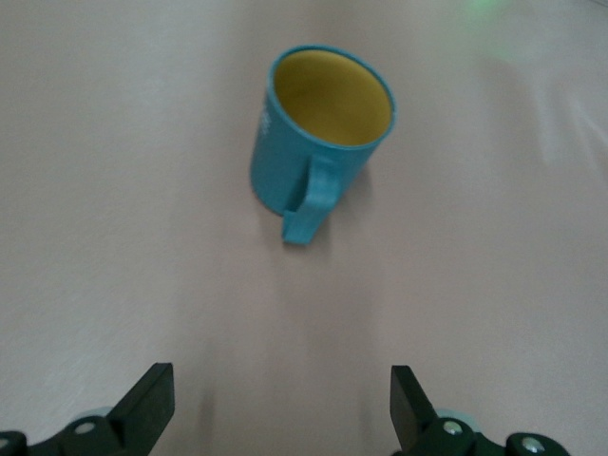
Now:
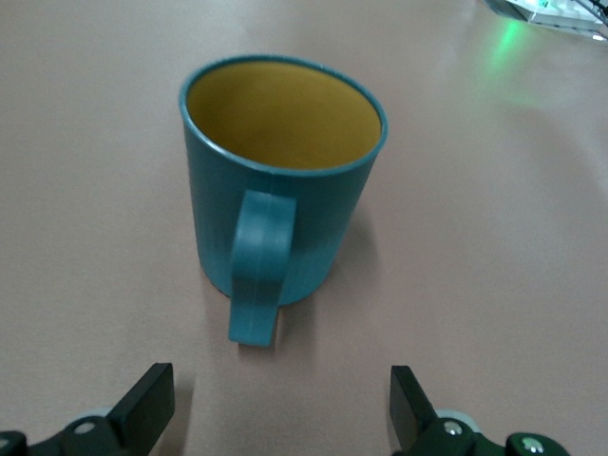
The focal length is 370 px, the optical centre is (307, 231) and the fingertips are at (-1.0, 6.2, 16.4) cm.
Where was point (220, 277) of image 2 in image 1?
[272, 199]
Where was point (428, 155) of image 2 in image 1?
[413, 103]
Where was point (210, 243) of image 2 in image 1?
[272, 182]
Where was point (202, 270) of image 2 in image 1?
[253, 189]
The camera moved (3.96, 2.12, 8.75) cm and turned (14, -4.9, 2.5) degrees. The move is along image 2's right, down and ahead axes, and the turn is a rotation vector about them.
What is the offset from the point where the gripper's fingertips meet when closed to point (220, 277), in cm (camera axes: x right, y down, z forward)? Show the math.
Match in image 1: (272, 199)
Lens distortion: small
Without the rotation = (272, 199) rotated by (-14, 4.9, -2.5) degrees = (304, 291)
Shift in x = 304 - 220 = 84 px
Pixels from centre = 304 - 307 = -3 px
Depth = (focal length · move right - pixels from centre · move ahead) / shift = (370 · 3.96 - (-3) · 8.75) / 84 = (1465.2 - (-26.25)) / 84 = 1491.45 / 84 = 17.8 cm
Right of the camera = (x - centre x) · depth / focal length = (220 - 307) · 17.8 / 370 = -4.2 cm
Down from the camera = (y - centre y) · depth / focal length = (277 - 231) · 17.8 / 370 = 2.2 cm
Offset = (right, down, depth) - fingertips = (-4.2, 2.2, 17.8) - (-1.0, 6.2, 16.4) = (-3.2, -4.0, 1.4) cm
If I closed now, would that point be between the fingertips? no
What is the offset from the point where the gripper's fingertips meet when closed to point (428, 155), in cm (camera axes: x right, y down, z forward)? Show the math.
Match in image 1: (413, 103)
Lens distortion: small
Without the rotation = (413, 103) rotated by (-14, 4.9, -2.5) degrees = (438, 191)
Shift in y = 191 - 155 = 36 px
Pixels from centre = 191 - 231 = -40 px
Depth = (focal length · move down - pixels from centre · move ahead) / shift = (370 · 2.12 - (-40) · 8.75) / 36 = (784.4 - (-350)) / 36 = 1134.4 / 36 = 31.5 cm
Right of the camera ≈ 10.4 cm
Down from the camera ≈ -6.6 cm
Offset = (right, down, depth) - fingertips = (10.4, -6.6, 31.5) - (-1.0, 6.2, 16.4) = (11.4, -12.8, 15.1) cm
If I closed now, would that point be between the fingertips? no
